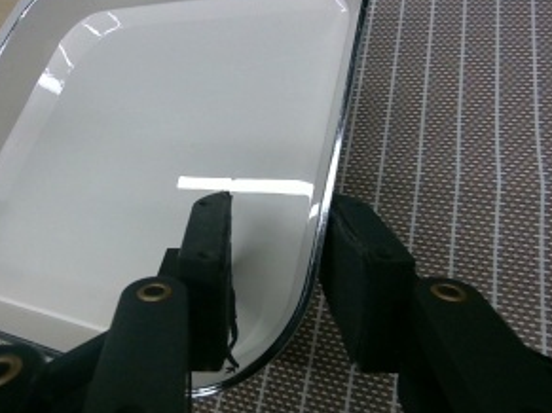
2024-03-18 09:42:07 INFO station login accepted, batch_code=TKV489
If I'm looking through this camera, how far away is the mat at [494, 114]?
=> 0.160 m.
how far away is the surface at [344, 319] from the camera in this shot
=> 0.082 m.
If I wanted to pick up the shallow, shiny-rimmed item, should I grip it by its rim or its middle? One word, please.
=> Rim
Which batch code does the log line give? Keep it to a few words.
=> TKV489
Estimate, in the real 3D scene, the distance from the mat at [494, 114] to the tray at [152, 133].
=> 0.127 m.
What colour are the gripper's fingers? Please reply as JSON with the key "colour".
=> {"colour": "black"}
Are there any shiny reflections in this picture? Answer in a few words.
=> Yes, bright white reflections
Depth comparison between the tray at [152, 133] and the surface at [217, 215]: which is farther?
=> The tray at [152, 133].
